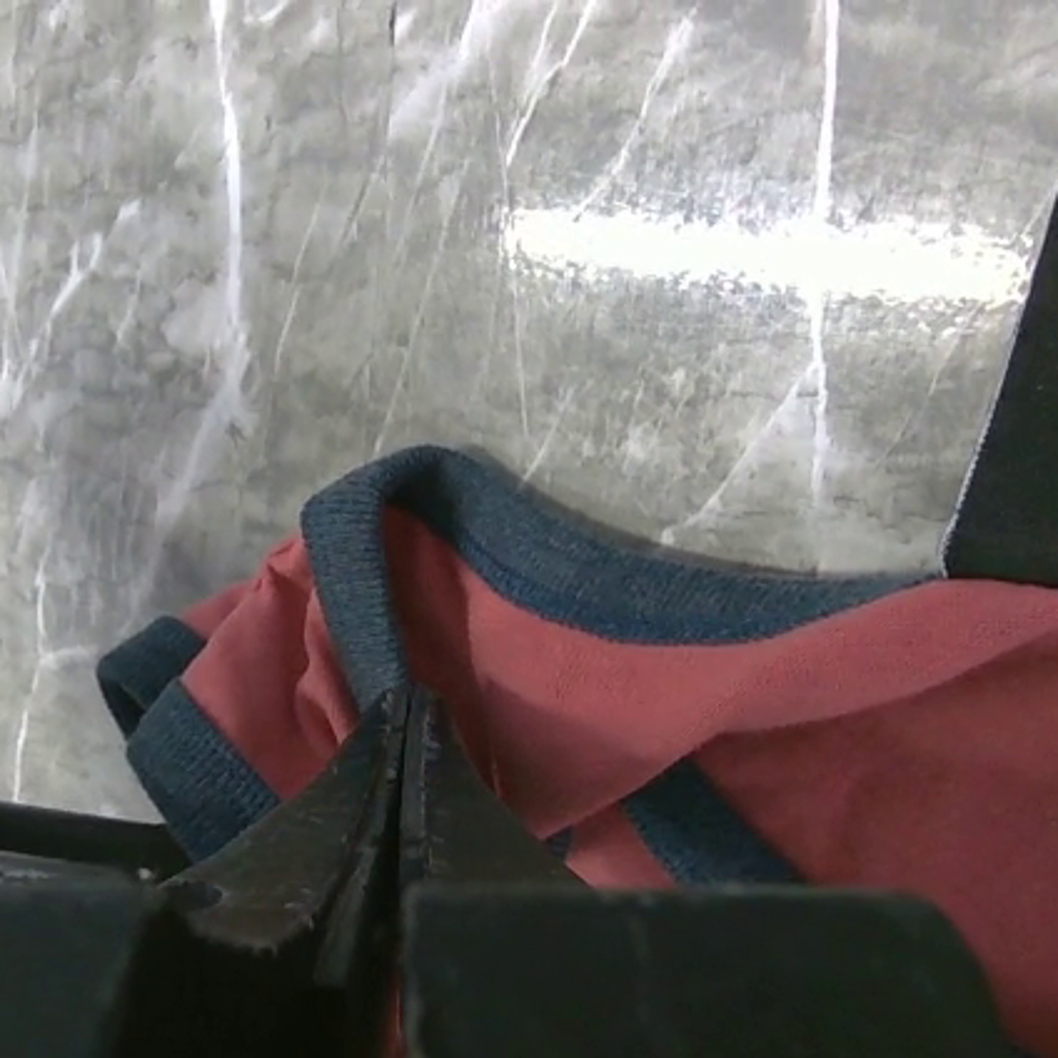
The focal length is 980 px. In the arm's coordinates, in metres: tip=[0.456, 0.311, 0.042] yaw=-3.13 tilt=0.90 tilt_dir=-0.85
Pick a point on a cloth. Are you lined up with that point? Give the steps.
Cloth: at (1001, 749)
Spot straight below the gripper: (502, 678)
Error right in the image ≈ 0.076 m
Error up in the image ≈ 0.008 m, after correcting for the viewing angle (in raw pixels, the point is below the landing spot)
Image right, in the arm's axes = (cos(yaw), sin(yaw)) = (cos(-3.13), sin(-3.13)) = (-1.000, -0.012)
Image up, in the arm's axes = (-sin(yaw), cos(yaw)) = (0.012, -1.000)
Move = error right · image right + error up · image up = 0.076 · (-1.000, -0.012) + 0.008 · (0.012, -1.000) = (-0.076, -0.009) m
Goal = tip + move = (0.456, 0.311) + (-0.076, -0.009) = (0.380, 0.302) m
Length of the move = √((-0.076)² + (-0.009)²) = 0.077 m
Lined up (within 0.02 m)? 0.077 ≥ 0.02, so no
